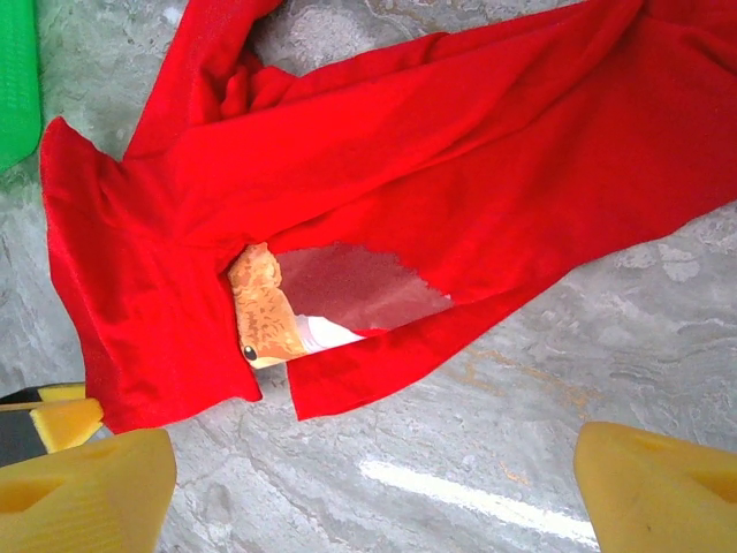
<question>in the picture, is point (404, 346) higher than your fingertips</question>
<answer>Yes.</answer>
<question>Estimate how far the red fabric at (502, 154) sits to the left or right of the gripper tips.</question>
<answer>5.9 centimeters to the right.</answer>
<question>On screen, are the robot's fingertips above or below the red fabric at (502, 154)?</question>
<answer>Below.</answer>
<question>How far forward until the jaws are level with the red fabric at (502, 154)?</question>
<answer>13.8 centimeters.</answer>
